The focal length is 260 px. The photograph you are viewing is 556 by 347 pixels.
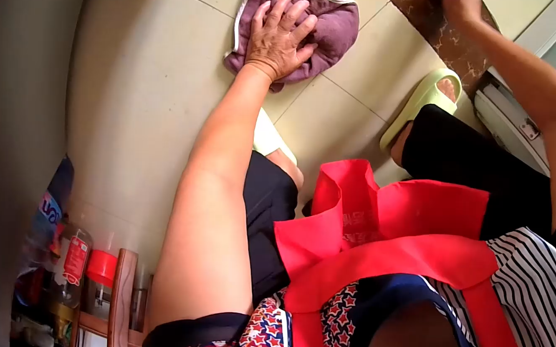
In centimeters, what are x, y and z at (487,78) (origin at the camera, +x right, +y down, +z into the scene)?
(49.8, -23.8, 43.9)

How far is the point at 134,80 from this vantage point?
478 millimetres

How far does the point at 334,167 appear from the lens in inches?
16.80

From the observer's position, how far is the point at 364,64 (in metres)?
0.450

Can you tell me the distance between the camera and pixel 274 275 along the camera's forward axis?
0.306 meters

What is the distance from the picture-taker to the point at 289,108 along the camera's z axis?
21.28 inches

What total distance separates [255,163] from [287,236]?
0.178m

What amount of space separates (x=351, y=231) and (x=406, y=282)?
31.1 cm

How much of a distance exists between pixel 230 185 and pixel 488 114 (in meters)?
0.576

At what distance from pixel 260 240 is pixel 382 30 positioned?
413 millimetres

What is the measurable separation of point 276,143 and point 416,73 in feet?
1.103

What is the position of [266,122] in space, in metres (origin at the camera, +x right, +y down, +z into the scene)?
(-0.025, -0.106, 0.534)

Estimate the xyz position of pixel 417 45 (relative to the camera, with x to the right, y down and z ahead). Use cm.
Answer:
(26.2, -25.5, 40.4)

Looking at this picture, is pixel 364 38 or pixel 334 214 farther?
pixel 364 38

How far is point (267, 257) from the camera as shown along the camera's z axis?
32.3 centimetres

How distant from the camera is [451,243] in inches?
7.91

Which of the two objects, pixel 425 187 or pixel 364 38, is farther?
pixel 364 38

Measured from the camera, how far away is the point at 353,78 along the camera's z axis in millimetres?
476

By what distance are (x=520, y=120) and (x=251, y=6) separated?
57.6 centimetres

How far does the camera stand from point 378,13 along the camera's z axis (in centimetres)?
36.6
